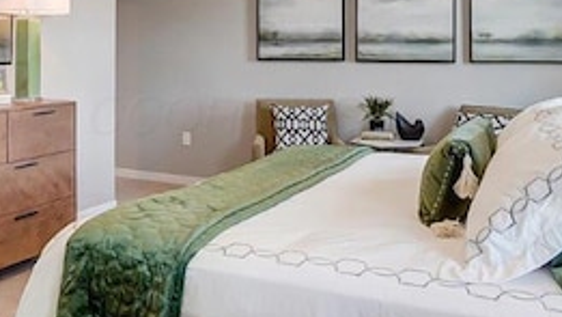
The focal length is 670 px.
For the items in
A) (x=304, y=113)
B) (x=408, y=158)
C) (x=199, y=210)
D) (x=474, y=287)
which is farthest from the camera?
(x=304, y=113)

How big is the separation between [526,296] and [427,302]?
0.20m

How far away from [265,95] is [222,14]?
0.83 metres

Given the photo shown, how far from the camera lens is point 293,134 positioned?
538 centimetres

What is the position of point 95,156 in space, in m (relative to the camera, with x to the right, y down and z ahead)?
(-1.41, -0.02, 4.94)

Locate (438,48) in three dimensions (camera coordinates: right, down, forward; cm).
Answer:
(118, -85, 516)

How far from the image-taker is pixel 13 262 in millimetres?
3528

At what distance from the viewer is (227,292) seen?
5.18 feet

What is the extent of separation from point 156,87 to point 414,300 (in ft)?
16.5

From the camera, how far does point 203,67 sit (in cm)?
595

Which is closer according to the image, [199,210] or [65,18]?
[199,210]

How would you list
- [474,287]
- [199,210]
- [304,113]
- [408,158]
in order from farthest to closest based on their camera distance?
1. [304,113]
2. [408,158]
3. [199,210]
4. [474,287]

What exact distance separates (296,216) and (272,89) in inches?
147

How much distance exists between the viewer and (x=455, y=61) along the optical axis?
5147 mm

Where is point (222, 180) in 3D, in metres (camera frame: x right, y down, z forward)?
(-0.22, 0.08, 2.47)

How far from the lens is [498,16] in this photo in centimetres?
497

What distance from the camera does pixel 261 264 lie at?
5.34 ft

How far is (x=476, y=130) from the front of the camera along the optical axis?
234 centimetres

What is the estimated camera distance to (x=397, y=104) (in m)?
5.35

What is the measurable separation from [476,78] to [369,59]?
2.71ft

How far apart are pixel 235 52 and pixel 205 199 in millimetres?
3830

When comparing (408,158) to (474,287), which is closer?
(474,287)
